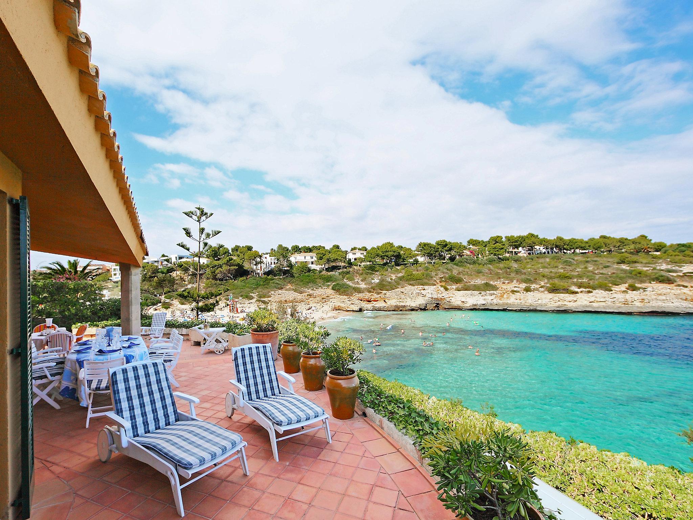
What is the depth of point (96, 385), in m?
4.293
